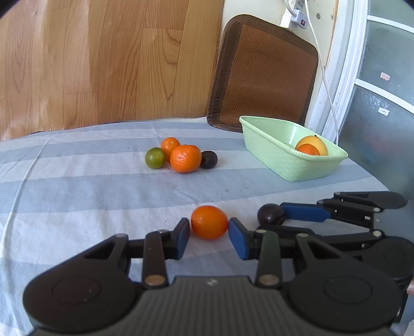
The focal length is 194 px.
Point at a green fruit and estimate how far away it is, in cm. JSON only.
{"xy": [155, 158], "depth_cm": 22.9}
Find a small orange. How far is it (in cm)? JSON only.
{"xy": [210, 222], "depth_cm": 14.6}
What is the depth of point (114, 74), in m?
0.33
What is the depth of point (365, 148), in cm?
49.1
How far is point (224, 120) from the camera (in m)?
0.50
